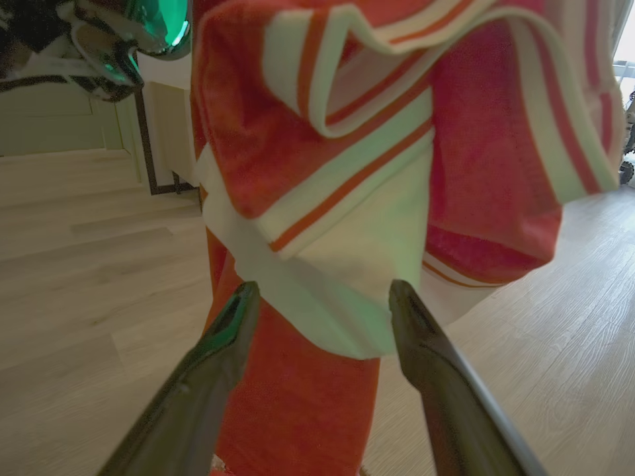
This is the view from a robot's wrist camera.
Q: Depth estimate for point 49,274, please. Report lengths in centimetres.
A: 101.9 centimetres.
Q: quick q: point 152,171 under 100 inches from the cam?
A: Yes.
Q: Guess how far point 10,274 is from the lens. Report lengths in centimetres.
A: 100.4 centimetres.
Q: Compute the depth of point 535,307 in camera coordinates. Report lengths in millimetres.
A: 1050 millimetres.
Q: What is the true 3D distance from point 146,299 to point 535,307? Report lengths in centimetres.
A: 120.8 centimetres.
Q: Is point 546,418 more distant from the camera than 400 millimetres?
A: Yes.
